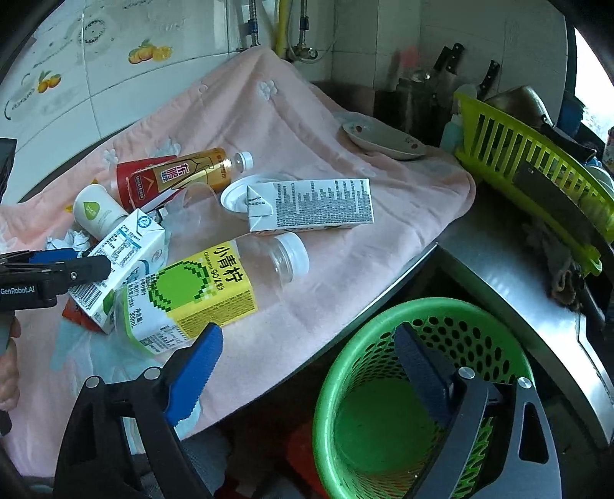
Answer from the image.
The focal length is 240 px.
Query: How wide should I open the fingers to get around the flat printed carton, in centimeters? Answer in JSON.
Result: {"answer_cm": 4}
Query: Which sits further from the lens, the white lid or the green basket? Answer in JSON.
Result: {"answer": "white lid"}
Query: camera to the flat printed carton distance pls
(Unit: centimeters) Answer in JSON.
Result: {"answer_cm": 19}
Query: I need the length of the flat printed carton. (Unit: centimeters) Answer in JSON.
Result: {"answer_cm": 11}
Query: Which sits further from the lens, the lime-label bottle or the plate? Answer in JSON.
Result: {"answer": "plate"}
